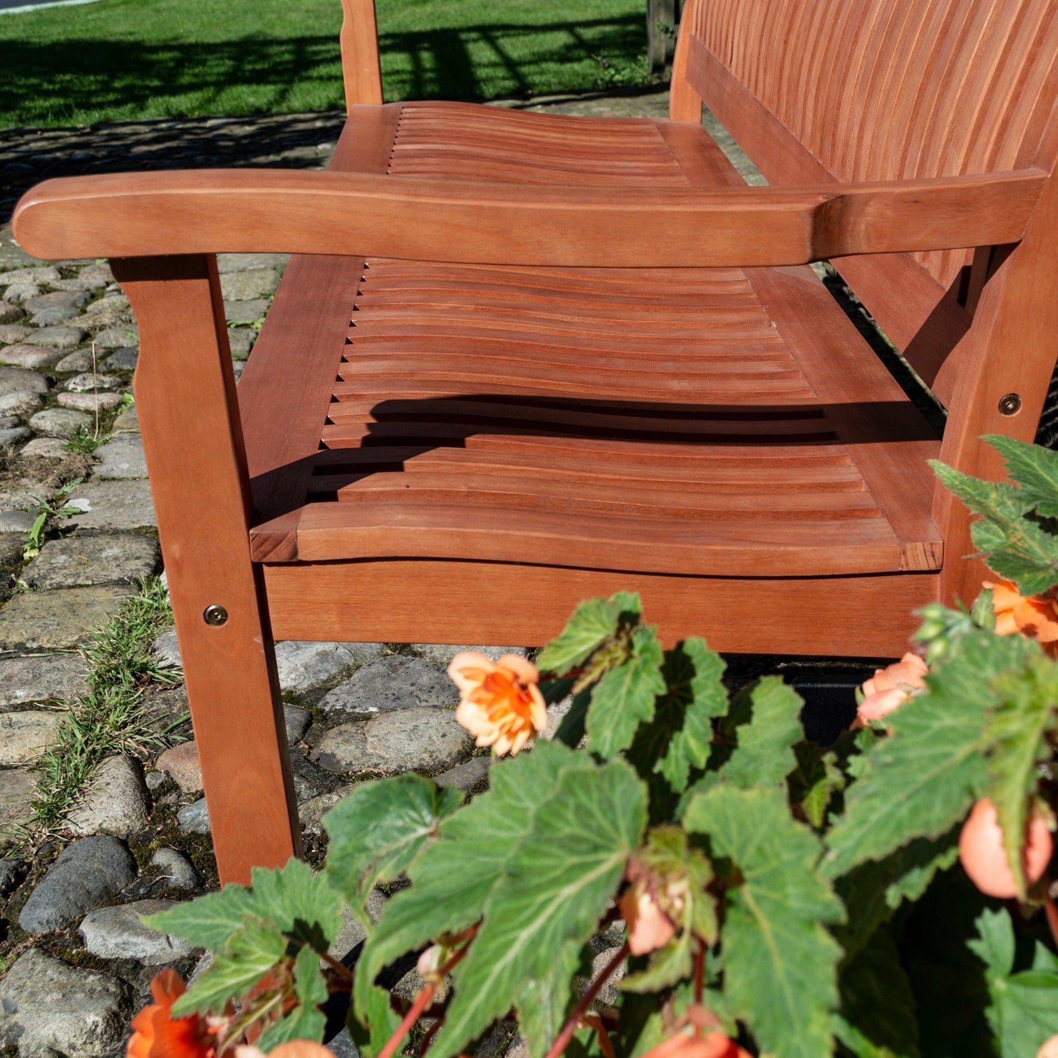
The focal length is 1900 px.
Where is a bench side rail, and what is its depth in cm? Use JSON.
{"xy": [518, 221], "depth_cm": 111.4}
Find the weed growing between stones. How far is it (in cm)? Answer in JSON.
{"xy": [106, 705], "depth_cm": 166.5}
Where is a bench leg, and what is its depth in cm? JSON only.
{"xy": [214, 557], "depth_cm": 119.9}
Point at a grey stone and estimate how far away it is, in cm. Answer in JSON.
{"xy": [397, 743], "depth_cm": 162.9}
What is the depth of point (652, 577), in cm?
120.3
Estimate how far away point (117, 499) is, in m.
2.04
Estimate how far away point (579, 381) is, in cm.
140.0
